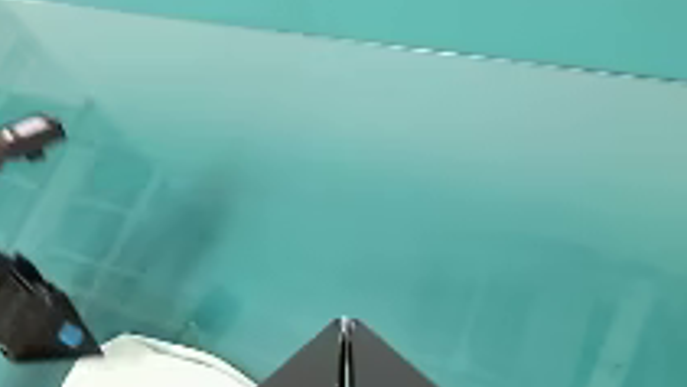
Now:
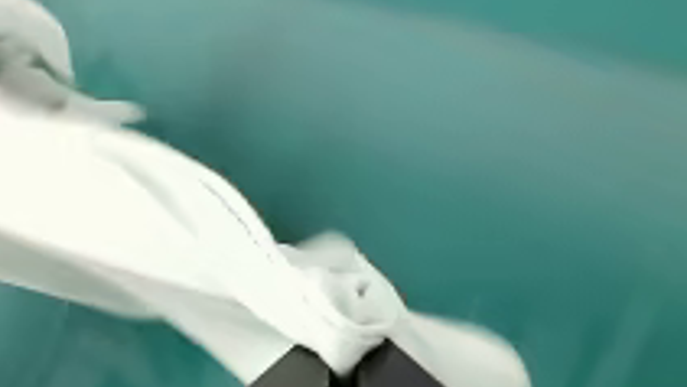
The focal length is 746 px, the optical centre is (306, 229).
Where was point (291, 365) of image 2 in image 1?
on the gripper
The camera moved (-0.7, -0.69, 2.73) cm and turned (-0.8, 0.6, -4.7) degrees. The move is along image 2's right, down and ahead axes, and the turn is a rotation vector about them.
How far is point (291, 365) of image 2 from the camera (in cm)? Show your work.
Match in image 1: it moves with the camera, so can't triangulate
Depth by eye ≈ 13.9 cm
